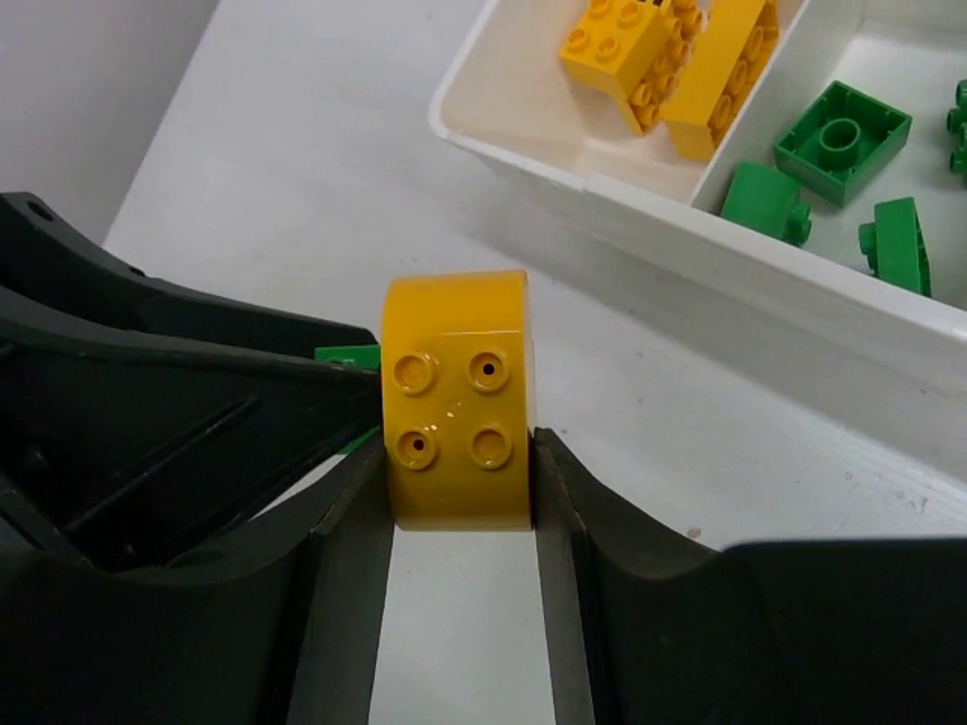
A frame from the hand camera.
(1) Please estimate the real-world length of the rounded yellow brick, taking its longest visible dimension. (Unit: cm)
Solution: 5.7cm
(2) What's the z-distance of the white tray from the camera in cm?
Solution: 17.6cm
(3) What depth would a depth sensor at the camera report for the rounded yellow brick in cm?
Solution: 12.6cm
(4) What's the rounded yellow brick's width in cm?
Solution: 3.2cm
